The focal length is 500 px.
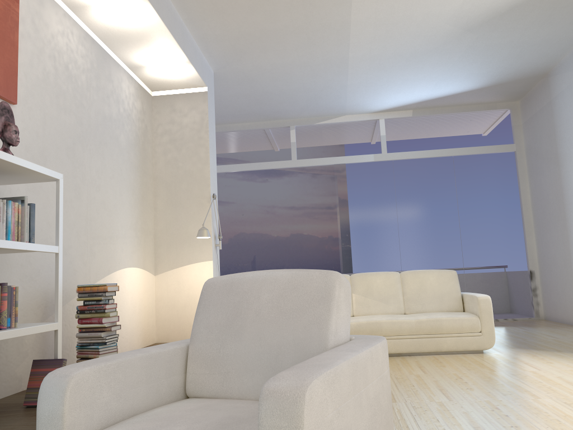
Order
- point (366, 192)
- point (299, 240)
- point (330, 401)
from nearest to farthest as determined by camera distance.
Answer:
point (330, 401), point (366, 192), point (299, 240)

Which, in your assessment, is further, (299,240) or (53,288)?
(299,240)

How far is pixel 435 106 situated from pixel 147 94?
4771 mm

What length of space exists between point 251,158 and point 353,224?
22.0ft

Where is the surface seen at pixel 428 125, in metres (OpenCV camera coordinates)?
(2.60, -1.64, 9.08)

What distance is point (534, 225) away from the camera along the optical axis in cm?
799

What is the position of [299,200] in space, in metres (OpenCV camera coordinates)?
(0.37, -0.42, 14.68)

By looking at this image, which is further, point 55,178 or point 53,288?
point 53,288

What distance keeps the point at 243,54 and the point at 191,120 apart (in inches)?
40.4

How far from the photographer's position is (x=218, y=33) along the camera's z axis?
219 inches

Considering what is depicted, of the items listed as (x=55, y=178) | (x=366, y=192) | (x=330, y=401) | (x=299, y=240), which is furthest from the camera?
(x=299, y=240)

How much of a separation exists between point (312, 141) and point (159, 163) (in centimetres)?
430

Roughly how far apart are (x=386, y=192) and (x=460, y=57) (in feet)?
8.51

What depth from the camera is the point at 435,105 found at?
27.2 feet

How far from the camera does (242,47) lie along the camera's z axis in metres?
5.90

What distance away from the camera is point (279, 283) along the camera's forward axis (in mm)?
1948

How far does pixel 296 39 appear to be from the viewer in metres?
5.77

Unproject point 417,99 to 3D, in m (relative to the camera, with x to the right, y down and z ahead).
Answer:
(2.11, -1.85, 7.98)

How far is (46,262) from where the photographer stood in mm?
3719

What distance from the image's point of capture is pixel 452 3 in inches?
203

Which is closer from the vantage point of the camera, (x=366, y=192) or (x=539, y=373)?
(x=539, y=373)

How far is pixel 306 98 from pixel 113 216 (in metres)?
3.89

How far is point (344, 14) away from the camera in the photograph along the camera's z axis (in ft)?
17.3
